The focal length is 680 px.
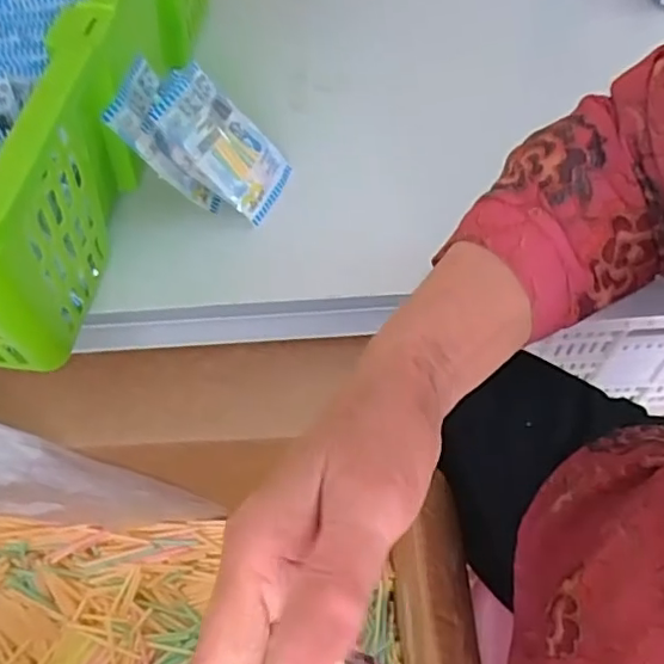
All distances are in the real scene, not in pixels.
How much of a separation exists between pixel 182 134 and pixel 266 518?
0.330 meters

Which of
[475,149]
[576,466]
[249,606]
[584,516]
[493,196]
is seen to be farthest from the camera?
[475,149]

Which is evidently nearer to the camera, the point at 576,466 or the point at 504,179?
the point at 504,179

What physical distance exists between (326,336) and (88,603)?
0.336m

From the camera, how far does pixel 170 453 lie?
50.5 centimetres

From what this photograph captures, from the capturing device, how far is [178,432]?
0.495m

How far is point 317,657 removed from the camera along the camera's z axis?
17.0 centimetres

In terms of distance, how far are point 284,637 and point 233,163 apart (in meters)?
0.372

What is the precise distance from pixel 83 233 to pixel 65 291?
38mm

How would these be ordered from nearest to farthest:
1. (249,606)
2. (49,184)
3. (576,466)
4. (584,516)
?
1. (249,606)
2. (49,184)
3. (584,516)
4. (576,466)

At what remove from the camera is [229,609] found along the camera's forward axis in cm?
19.5

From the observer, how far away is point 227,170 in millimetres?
480

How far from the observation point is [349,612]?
7.10 inches

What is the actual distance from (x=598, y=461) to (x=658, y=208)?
0.213 metres

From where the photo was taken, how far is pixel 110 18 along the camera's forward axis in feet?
1.231

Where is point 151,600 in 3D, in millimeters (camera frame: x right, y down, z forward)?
(-164, 243, 616)

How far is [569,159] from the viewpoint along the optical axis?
1.059 feet

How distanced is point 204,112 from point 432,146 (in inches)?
38.14

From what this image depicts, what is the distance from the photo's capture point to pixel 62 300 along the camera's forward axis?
41.1 centimetres

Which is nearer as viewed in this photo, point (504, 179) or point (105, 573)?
point (504, 179)

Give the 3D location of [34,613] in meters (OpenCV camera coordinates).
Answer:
(-0.260, 0.245, 0.592)

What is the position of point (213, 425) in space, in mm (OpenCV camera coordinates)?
(-87, 69, 497)

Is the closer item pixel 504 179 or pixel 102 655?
pixel 504 179
